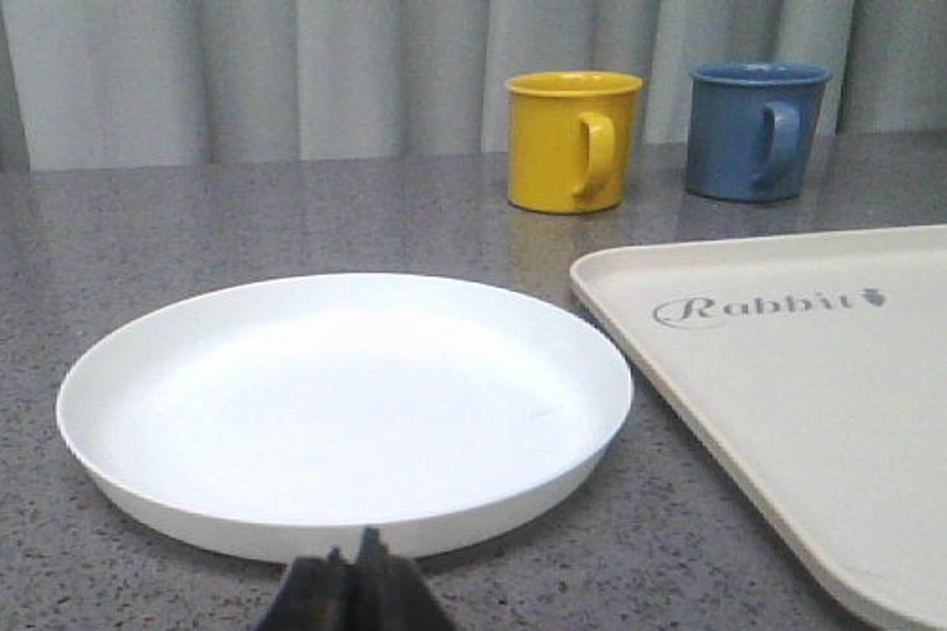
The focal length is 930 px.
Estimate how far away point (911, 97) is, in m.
0.717
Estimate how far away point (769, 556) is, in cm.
24.4
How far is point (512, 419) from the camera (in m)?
0.314
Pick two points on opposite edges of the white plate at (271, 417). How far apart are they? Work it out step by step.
True size ≈ 17.2 cm
Edge pixels: (59, 427), (629, 404)
Size in the image = √((629 - 59)² + (427 - 404)²) = 570 px
